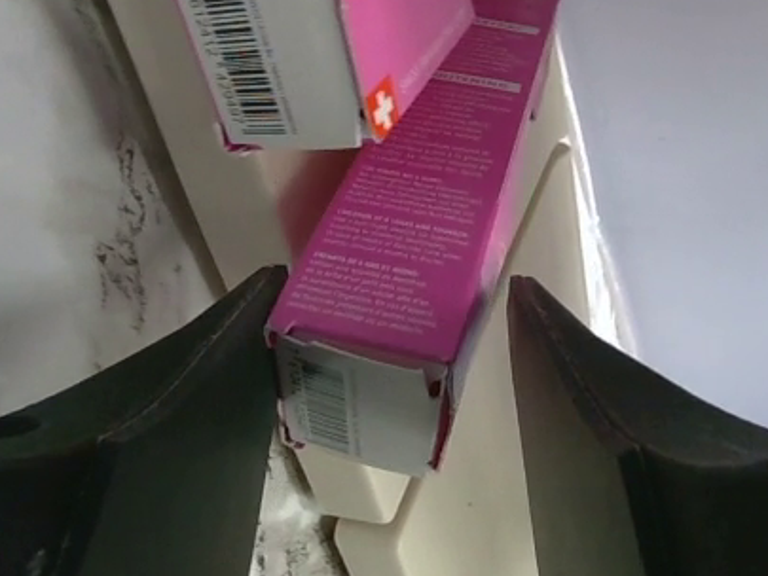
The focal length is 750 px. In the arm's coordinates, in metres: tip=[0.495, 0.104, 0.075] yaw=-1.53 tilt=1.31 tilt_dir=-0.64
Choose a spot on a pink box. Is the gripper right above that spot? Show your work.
Pink box: pixel (410, 203)
Where the gripper would land: (178, 271)
Gap right in the picture ≈ -0.005 m (measured parallel to the ground, though from here the point appears right of the landing spot)
Gap up in the picture ≈ 0.016 m
Picture right, in the arm's axes = (cos(yaw), sin(yaw)) = (cos(-1.53), sin(-1.53)) = (0.041, -0.999)
Picture up, in the arm's axes = (-sin(yaw), cos(yaw)) = (0.999, 0.041)
Move = gap right × picture right + gap up × picture up = -0.005 × (0.041, -0.999) + 0.016 × (0.999, 0.041) = (0.016, 0.006) m
New position = tip + move = (0.495, 0.104) + (0.016, 0.006) = (0.511, 0.110) m
Distance to move = √(0.016² + 0.006²) = 0.017 m
Lined up (within 0.02 m)? 0.017 < 0.02, so yes
